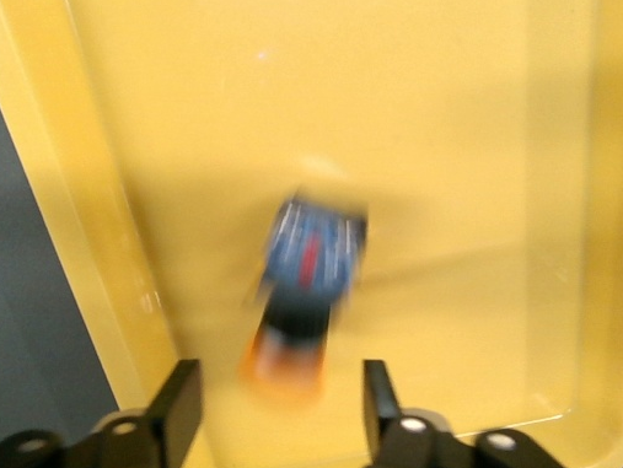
In this image, the depth of the orange-yellow-capped button at (305, 281) is roughly 7.7 inches.
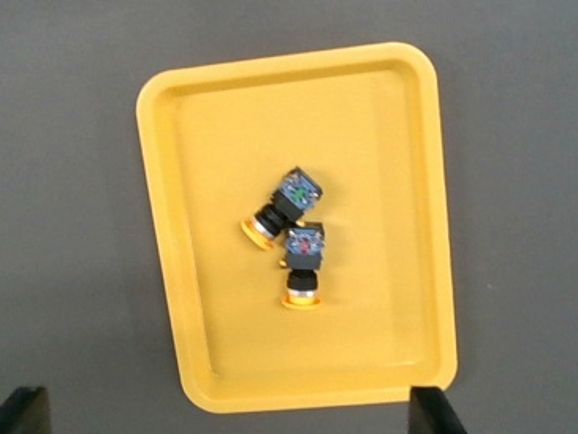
In this image, the depth of the yellow tray at (380, 127) is roughly 22.2 inches.
